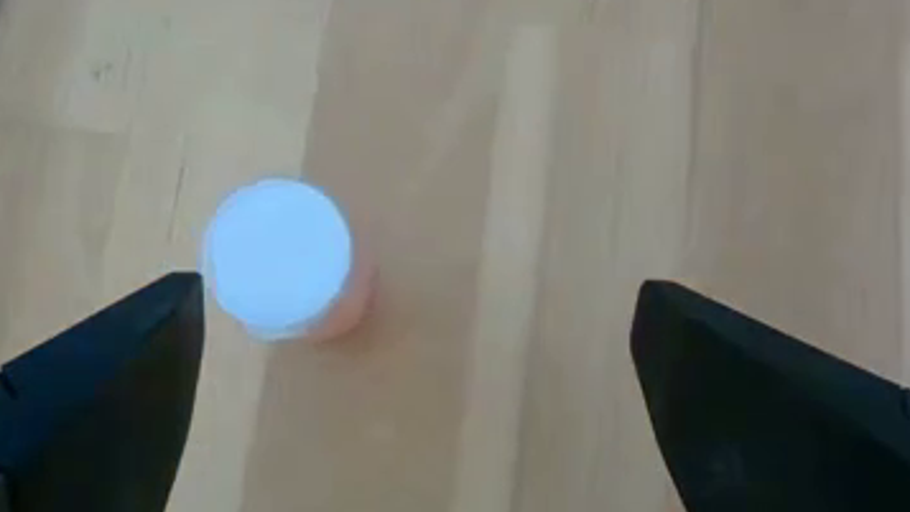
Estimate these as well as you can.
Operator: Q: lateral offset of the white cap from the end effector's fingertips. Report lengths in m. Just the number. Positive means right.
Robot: -0.021
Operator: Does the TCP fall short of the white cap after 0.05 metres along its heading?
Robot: no
